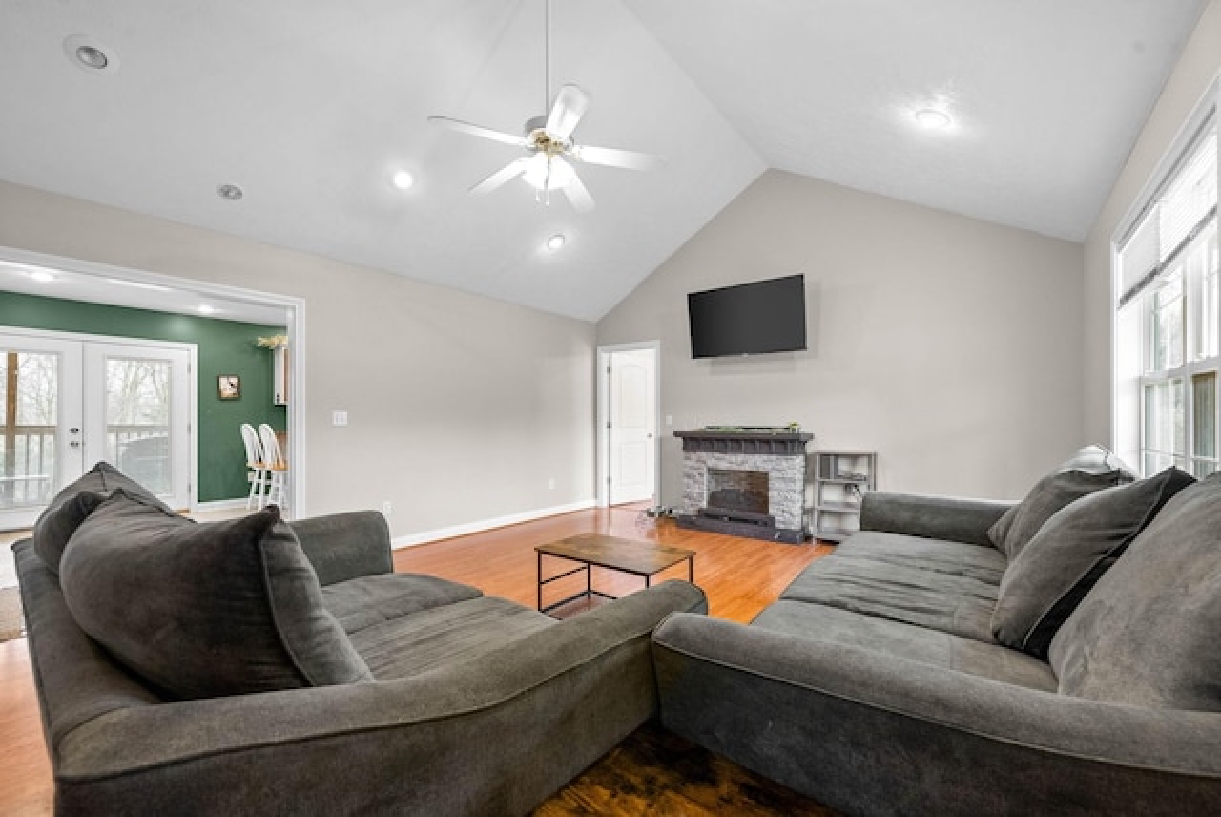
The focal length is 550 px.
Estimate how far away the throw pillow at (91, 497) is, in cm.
122.8
